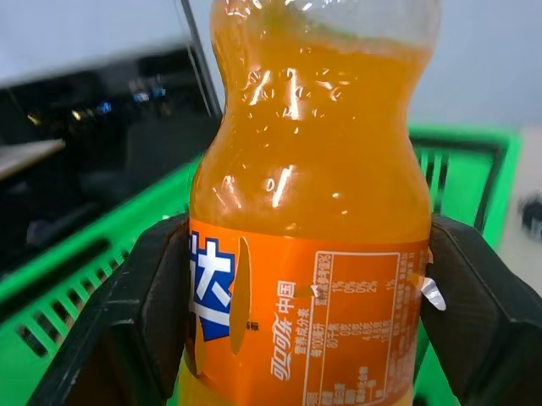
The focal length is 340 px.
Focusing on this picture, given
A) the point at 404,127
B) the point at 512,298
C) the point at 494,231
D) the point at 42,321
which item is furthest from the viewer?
the point at 42,321

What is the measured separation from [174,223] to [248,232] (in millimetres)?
25

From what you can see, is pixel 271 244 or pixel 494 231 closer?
pixel 271 244

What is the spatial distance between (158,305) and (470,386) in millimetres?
63

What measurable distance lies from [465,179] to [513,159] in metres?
0.04

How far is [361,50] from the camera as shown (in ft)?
0.24

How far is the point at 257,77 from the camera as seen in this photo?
0.08 m

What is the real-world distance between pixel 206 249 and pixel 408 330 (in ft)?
0.16

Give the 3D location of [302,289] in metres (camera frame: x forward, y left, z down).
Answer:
(0.066, -0.006, 0.017)

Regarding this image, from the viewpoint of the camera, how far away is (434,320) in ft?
0.25

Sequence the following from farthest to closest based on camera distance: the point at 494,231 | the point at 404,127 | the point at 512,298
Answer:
the point at 494,231
the point at 404,127
the point at 512,298

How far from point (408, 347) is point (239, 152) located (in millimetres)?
59

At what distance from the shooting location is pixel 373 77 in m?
0.08

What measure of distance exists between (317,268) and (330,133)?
0.03 metres

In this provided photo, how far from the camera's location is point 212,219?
2.89 inches

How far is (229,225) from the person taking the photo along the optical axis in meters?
0.07

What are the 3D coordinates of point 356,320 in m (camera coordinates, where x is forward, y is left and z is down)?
(0.066, -0.017, 0.023)

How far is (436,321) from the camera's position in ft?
0.25

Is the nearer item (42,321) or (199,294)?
(199,294)

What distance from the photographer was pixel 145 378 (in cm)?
6.4

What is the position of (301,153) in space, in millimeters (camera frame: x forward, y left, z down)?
(73, -6, -11)

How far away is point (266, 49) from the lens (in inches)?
3.04

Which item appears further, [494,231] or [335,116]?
[494,231]
